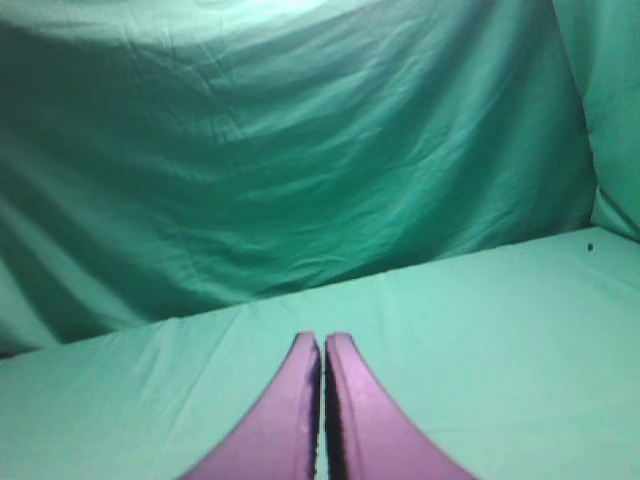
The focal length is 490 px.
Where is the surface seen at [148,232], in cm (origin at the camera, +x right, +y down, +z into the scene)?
(-28.8, 1.7, 81.5)

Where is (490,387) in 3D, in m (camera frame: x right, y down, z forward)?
(0.148, 0.146, 0.436)

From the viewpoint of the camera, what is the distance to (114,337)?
2.738 feet

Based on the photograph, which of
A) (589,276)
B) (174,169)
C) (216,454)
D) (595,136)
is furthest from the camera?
(174,169)

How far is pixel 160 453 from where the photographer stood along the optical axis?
1.589 feet

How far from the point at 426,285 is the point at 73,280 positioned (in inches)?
23.61

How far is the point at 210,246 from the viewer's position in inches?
32.02

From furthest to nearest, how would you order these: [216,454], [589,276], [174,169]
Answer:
[174,169], [589,276], [216,454]

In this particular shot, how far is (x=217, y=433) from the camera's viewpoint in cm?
48.7

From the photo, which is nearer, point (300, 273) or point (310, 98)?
point (310, 98)

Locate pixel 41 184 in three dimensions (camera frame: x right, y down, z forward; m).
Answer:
(-0.455, -0.061, 0.802)

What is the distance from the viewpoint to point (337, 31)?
672mm

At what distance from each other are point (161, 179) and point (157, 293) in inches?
8.07

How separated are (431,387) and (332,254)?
353 millimetres

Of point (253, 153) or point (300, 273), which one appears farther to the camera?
point (300, 273)

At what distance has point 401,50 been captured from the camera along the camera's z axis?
2.210ft

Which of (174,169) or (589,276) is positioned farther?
(174,169)

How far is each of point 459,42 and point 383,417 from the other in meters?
0.67

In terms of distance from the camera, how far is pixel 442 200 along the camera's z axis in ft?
2.39

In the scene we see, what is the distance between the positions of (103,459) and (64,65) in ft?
1.75

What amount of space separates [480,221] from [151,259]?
538 millimetres

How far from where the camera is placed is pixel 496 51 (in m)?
0.67

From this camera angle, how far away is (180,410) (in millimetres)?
548
